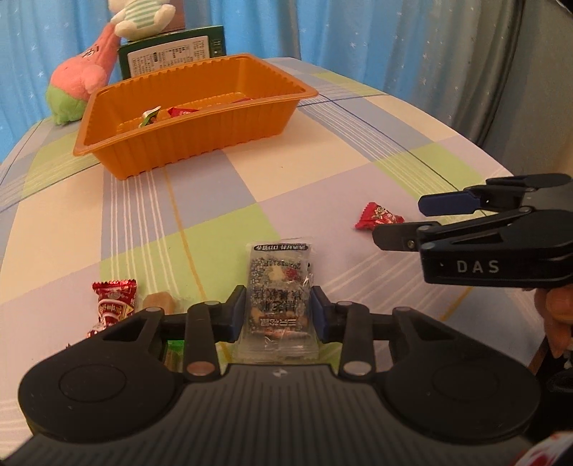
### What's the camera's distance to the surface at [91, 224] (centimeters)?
21.5 centimeters or so.

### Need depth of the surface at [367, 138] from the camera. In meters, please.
That's 0.335 meters.

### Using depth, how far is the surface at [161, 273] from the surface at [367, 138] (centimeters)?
It comes to 29.9 centimeters.

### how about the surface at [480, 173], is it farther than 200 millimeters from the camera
yes

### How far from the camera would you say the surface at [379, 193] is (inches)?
Depth: 10.0 inches.

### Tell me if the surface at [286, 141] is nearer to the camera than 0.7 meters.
yes

